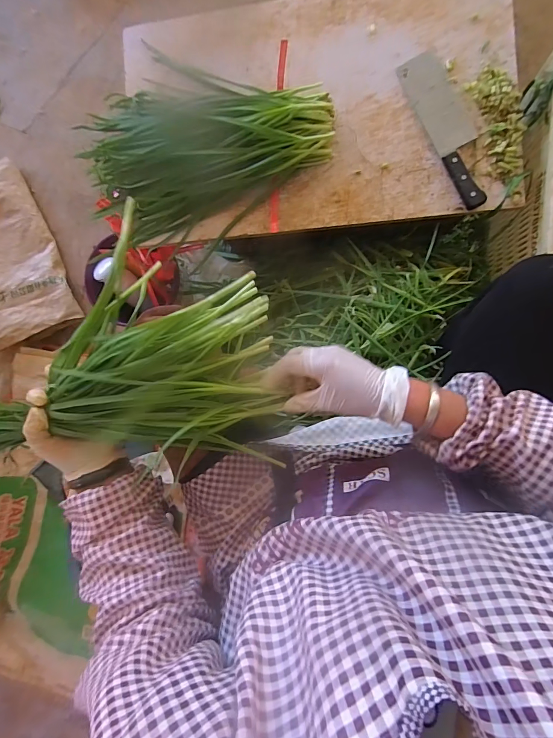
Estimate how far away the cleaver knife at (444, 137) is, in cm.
57.4
